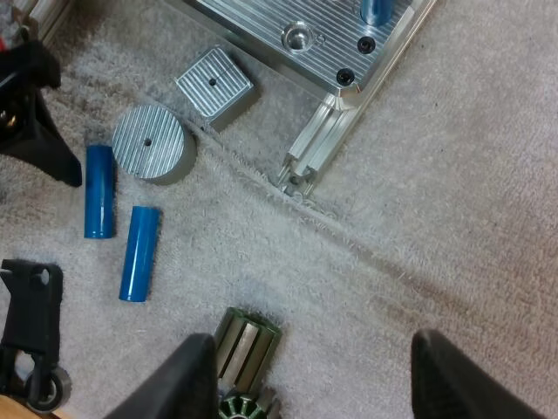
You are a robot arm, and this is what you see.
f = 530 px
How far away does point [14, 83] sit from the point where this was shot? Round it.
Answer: About 26 centimetres from the camera.
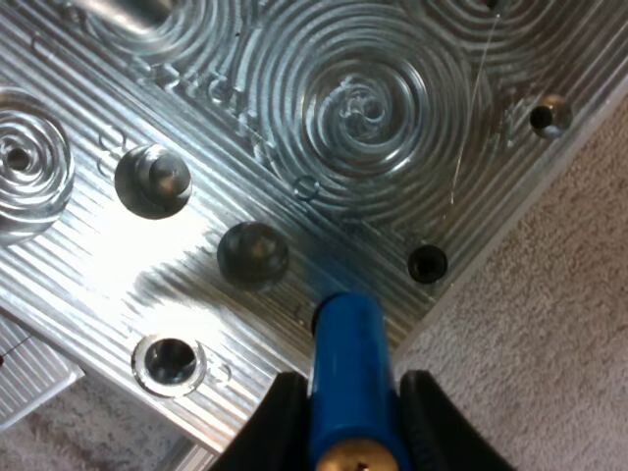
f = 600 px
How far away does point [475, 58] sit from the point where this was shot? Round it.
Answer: About 14 centimetres from the camera.
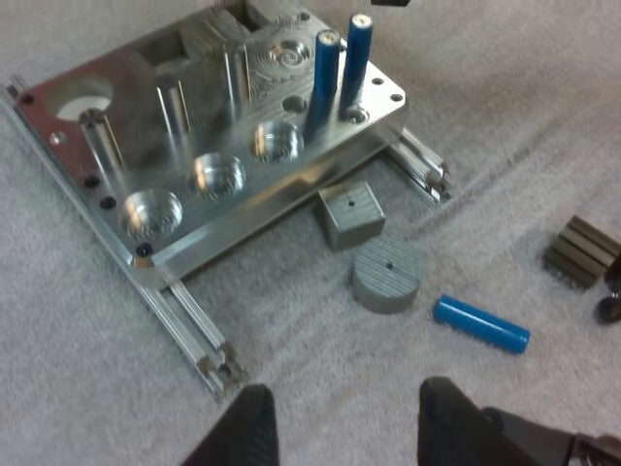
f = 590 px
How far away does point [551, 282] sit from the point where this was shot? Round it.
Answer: About 43 centimetres from the camera.
